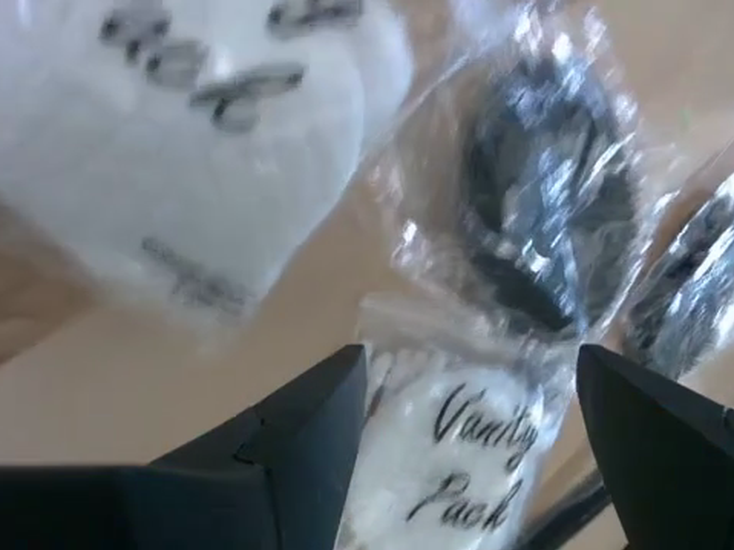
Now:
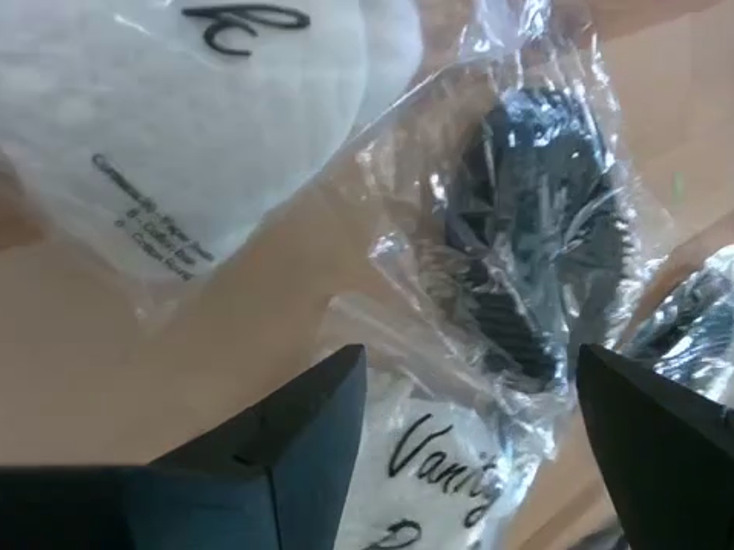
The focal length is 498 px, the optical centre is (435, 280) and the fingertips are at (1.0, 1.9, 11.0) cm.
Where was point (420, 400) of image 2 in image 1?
[454, 371]
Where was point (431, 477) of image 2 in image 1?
[472, 435]
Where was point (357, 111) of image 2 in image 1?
[360, 141]
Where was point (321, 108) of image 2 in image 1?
[326, 148]
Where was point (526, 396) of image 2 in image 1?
[550, 349]
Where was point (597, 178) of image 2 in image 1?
[601, 137]
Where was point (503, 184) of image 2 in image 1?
[506, 168]
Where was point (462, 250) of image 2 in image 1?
[474, 238]
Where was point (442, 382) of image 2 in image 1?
[471, 351]
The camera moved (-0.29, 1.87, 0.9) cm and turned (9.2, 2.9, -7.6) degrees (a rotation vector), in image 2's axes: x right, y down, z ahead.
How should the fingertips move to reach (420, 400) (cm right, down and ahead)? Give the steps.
In image 1: (454, 371)
Lens distortion: small
With the camera's turn undone = (454, 371) rotated by (-9.2, -2.9, 7.6) degrees = (411, 457)
Shift in y = 457 − 400 = 57 px
Pixels from centre = 457 − 280 = 177 px
Depth = (focal length × move down − pixels from centre × move ahead) / shift = (498 × 1.87 − 177 × 0.9) / 57 = (931.26 − 159.3) / 57 = 771.96 / 57 = 13.5 cm
Right of the camera = (x − centre x) × depth / focal length = (420 − 435) × 13.5 / 498 = -0.4 cm
Down from the camera = (y − centre y) × depth / focal length = (400 − 280) × 13.5 / 498 = 3.3 cm
Offset = (right, down, depth) − fingertips = (-0.4, 3.3, 13.5) − (1.0, 1.9, 11.0) = (-1.4, 1.4, 2.5) cm
Between the fingers? no
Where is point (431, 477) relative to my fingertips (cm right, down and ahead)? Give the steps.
In image 1: (472, 435)
Lens distortion: small
With the camera's turn undone = (472, 435) rotated by (-9.2, -2.9, 7.6) degrees = (421, 530)
Shift in y = 530 − 477 = 53 px
Pixels from centre = 530 − 280 = 250 px
Depth = (focal length × move down − pixels from centre × move ahead) / shift = (498 × 1.87 − 250 × 0.9) / 53 = (931.26 − 225) / 53 = 706.26 / 53 = 13.3 cm
Right of the camera = (x − centre x) × depth / focal length = (431 − 435) × 13.3 / 498 = -0.1 cm
Down from the camera = (y − centre y) × depth / focal length = (477 − 280) × 13.3 / 498 = 5.3 cm
Offset = (right, down, depth) − fingertips = (-0.1, 5.3, 13.3) − (1.0, 1.9, 11.0) = (-1.1, 3.4, 2.3) cm
Between the fingers? no
